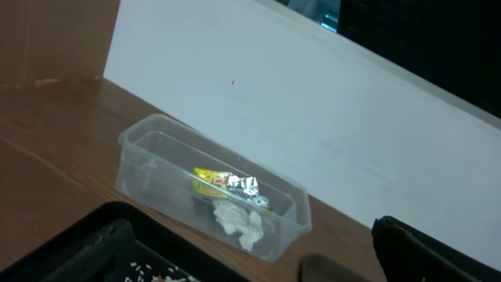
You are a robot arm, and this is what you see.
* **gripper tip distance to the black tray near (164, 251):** 11.5in
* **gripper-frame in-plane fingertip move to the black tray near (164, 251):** left 4.6in; down 8.2in
